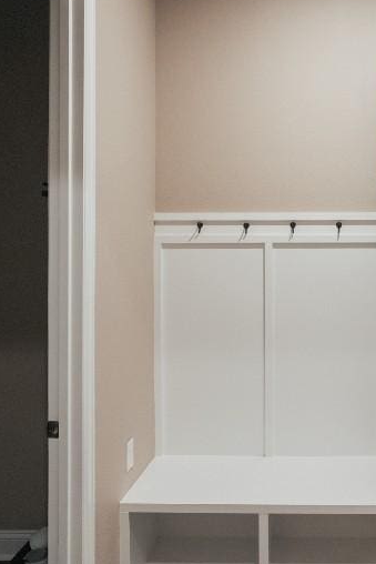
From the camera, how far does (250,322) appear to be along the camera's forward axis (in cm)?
325

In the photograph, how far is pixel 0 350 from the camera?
3.29 meters

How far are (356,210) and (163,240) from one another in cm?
88

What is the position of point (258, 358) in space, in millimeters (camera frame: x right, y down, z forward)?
(321, 344, 3245)

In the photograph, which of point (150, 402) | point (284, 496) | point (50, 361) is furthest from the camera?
point (150, 402)

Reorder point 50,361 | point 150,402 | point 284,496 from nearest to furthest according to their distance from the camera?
point 50,361
point 284,496
point 150,402

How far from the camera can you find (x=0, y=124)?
10.9ft

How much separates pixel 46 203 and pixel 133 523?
1443 millimetres

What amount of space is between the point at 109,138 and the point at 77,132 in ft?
1.02

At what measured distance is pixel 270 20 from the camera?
328 centimetres

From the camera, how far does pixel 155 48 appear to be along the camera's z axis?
10.9 ft

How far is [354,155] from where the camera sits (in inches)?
127

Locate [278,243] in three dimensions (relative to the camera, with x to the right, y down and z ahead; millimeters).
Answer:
(409, -172, 3240)

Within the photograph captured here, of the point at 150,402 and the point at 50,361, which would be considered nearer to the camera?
the point at 50,361

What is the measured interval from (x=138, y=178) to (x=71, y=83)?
0.80 m

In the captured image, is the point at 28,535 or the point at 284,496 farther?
the point at 28,535

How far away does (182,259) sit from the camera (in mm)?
3284

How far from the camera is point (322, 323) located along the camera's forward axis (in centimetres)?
323

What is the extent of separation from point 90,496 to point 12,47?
210cm

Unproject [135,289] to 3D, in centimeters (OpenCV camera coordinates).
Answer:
(-21, 3, 292)

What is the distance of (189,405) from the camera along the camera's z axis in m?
3.27

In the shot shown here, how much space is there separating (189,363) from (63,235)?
49.8 inches
